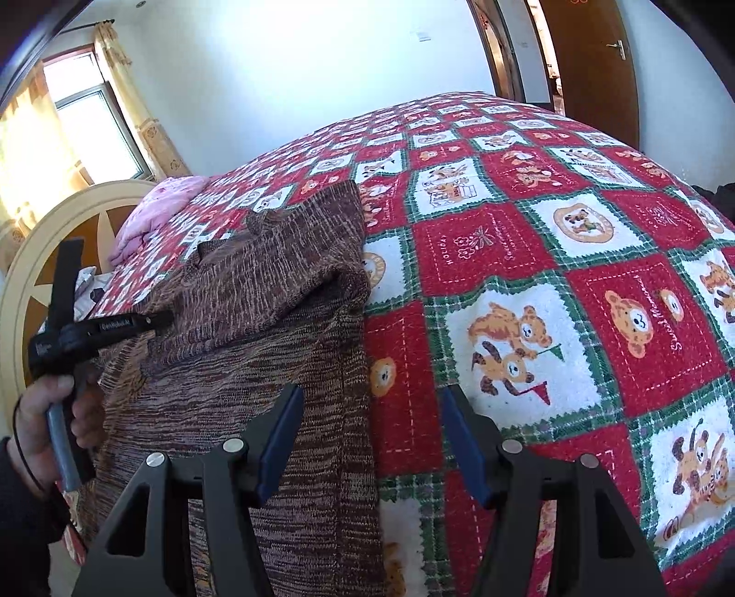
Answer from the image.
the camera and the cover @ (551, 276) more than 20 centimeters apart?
No.
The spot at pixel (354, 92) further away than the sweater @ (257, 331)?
Yes.
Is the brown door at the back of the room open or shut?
Open
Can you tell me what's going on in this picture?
A brown knit garment lies on a bed with a red and white teddy bear patterned cover, while a hand on the left holds a black device and dark gripper jaws show in front.
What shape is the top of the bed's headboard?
A rounded arch
